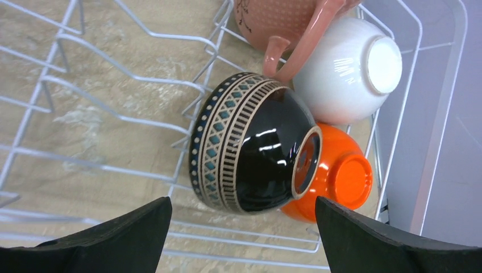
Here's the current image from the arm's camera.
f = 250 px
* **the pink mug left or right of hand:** Right
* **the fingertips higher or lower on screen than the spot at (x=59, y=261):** Higher
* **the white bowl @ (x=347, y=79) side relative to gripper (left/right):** Right
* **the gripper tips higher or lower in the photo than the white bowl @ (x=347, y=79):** Lower
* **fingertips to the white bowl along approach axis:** 4.6 inches
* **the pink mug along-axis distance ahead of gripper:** 4.7 inches
